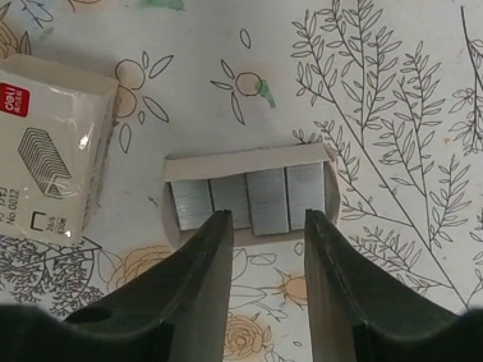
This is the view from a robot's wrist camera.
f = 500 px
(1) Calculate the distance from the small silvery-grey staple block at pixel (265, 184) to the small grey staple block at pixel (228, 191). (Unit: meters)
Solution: Straight line: 0.013 m.
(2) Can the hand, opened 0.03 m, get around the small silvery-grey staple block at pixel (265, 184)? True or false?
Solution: True.
